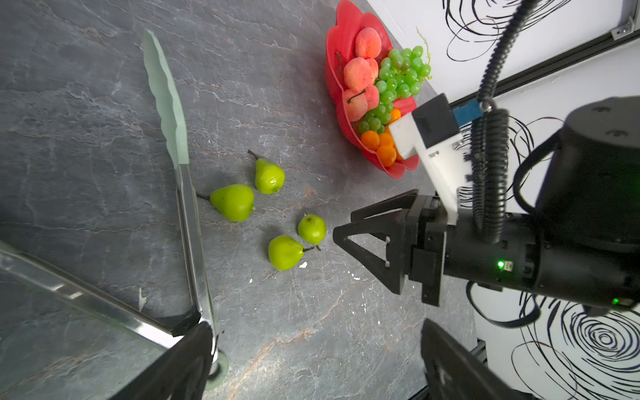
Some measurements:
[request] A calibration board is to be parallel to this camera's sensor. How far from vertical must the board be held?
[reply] 45°
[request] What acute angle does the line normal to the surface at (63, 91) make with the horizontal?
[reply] 90°
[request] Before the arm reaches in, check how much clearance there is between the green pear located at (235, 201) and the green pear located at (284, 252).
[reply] 0.036 metres
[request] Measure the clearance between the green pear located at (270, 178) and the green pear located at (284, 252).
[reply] 0.039 metres
